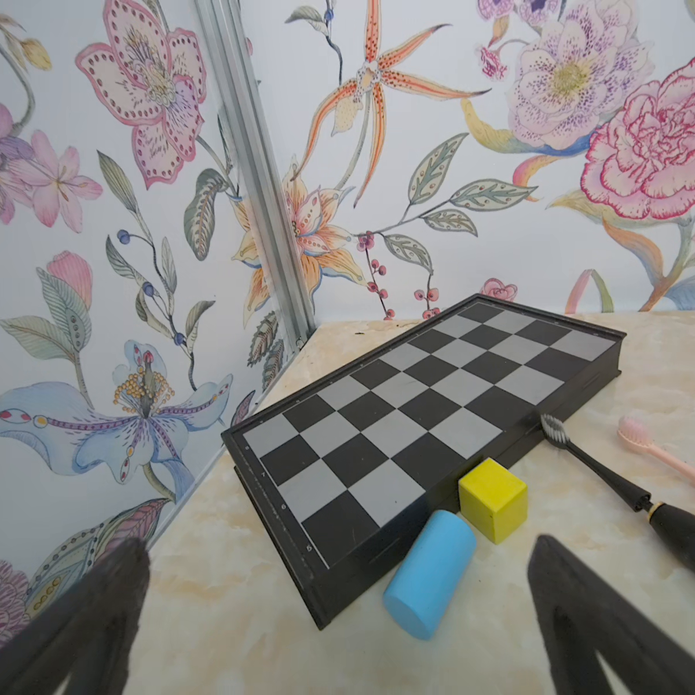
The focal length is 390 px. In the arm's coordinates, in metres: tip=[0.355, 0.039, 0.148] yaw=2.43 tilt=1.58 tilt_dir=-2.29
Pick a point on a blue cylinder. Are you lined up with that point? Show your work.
Blue cylinder: at (431, 574)
Spot straight below the gripper: below the image
Gap right in the image ≈ 0.026 m
Gap up in the image ≈ 0.069 m
Image right, in the arm's axes = (cos(yaw), sin(yaw)) = (cos(2.43), sin(2.43)) = (-0.757, 0.653)
Image up, in the arm's axes = (-sin(yaw), cos(yaw)) = (-0.653, -0.757)
Move = gap right * image right + gap up * image up = 0.026 * (-0.757, 0.653) + 0.069 * (-0.653, -0.757) = (-0.065, -0.035) m
Goal = tip + move = (0.355, 0.039) + (-0.065, -0.035) = (0.290, 0.004) m
Distance to move = sqrt((-0.065)^2 + (-0.035)^2) = 0.074 m
Lined up (within 0.02 m)? 0.074 >= 0.02, so no
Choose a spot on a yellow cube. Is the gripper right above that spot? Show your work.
Yellow cube: at (490, 499)
Spot straight below the gripper: below the image
Gap right in the image ≈ 0.069 m
Gap up in the image ≈ 0.103 m
Image right, in the arm's axes = (cos(yaw), sin(yaw)) = (cos(2.43), sin(2.43)) = (-0.757, 0.653)
Image up, in the arm's axes = (-sin(yaw), cos(yaw)) = (-0.653, -0.757)
Move = gap right * image right + gap up * image up = 0.069 * (-0.757, 0.653) + 0.103 * (-0.653, -0.757) = (-0.119, -0.033) m
Goal = tip + move = (0.355, 0.039) + (-0.119, -0.033) = (0.236, 0.006) m
Distance to move = sqrt((-0.119)^2 + (-0.033)^2) = 0.123 m
Lined up (within 0.02 m)? 0.123 >= 0.02, so no
